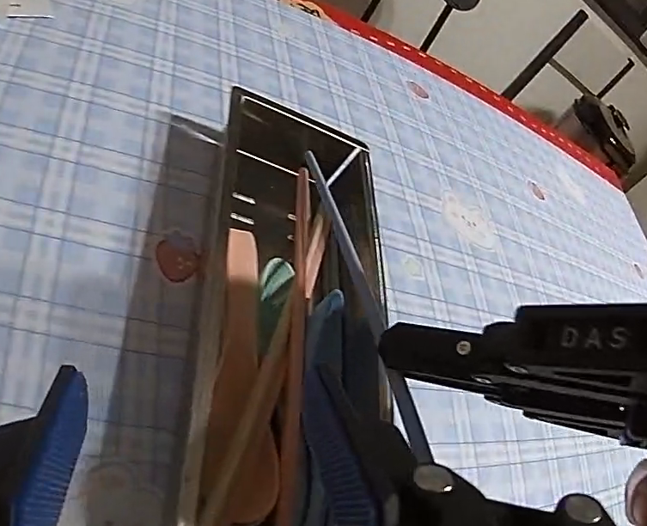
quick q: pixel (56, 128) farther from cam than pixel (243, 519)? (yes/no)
Yes
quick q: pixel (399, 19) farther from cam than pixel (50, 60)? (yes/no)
Yes
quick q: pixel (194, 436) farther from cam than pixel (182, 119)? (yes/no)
No
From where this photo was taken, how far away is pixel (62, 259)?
222 mm
